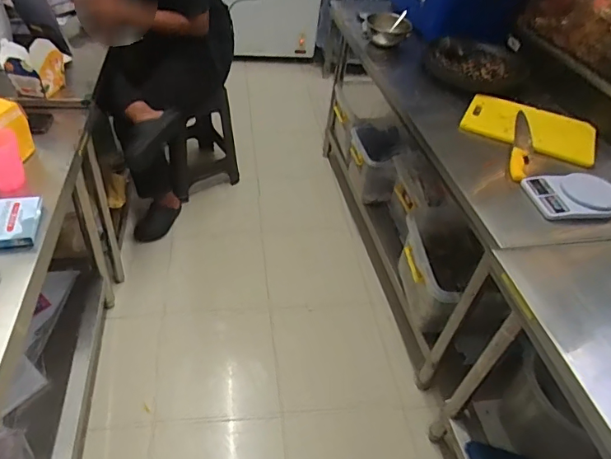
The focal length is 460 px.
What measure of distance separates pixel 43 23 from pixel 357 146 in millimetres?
1143

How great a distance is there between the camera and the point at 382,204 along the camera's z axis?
187.3 centimetres

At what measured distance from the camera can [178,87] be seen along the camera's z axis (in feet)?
5.615

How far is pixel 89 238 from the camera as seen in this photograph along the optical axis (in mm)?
1402

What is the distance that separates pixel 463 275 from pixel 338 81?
3.505ft

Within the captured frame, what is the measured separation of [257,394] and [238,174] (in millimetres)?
1069

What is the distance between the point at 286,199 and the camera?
2.166 m

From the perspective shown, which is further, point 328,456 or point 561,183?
point 328,456

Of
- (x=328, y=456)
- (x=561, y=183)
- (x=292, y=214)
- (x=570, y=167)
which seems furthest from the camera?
(x=292, y=214)

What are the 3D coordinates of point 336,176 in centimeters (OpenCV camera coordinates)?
(14.5, -26.0, 227.5)

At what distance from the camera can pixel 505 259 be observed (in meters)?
0.967

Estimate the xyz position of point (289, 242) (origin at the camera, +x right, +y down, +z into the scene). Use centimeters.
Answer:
(-7.5, 5.5, 200.6)

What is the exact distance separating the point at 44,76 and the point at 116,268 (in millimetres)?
781

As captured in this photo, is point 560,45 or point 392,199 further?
point 392,199

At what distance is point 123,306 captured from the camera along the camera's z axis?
1.678 meters

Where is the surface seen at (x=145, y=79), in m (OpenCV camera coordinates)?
(-0.590, -0.550, 1.651)

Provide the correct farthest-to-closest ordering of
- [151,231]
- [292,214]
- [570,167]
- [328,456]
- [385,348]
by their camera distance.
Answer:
[292,214]
[151,231]
[385,348]
[328,456]
[570,167]

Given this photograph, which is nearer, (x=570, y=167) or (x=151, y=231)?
(x=570, y=167)

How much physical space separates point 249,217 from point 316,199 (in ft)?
1.109

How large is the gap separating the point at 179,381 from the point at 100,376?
0.266 meters

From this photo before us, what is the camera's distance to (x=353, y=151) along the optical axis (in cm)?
187.5

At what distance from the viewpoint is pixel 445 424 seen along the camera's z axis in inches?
55.02

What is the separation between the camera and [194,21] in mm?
1562
